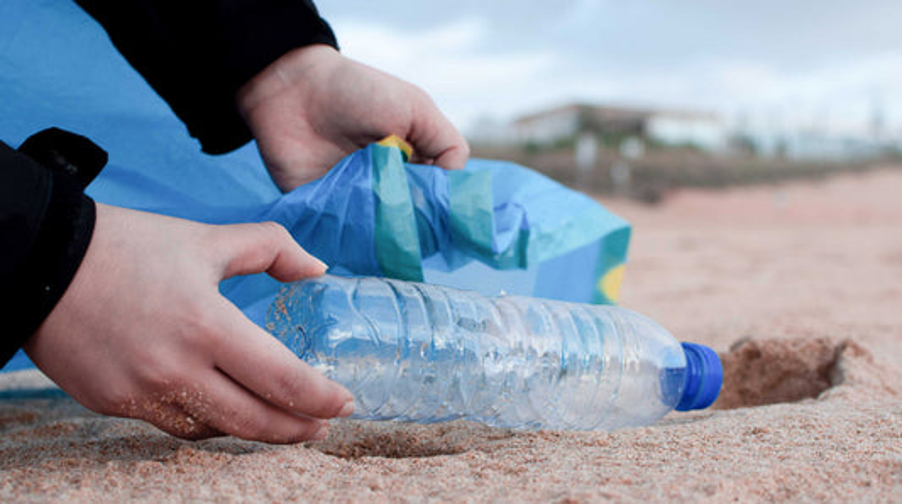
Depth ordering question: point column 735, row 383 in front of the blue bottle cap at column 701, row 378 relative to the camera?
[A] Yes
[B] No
[B]
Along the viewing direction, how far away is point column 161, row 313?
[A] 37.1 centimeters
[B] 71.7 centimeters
[A]
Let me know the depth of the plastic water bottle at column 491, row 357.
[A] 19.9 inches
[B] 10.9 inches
[A]
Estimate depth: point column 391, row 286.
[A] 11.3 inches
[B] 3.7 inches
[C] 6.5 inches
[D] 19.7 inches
[D]
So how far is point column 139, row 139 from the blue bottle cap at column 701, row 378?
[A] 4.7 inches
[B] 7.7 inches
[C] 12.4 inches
[C]
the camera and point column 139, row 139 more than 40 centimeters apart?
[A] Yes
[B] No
[A]
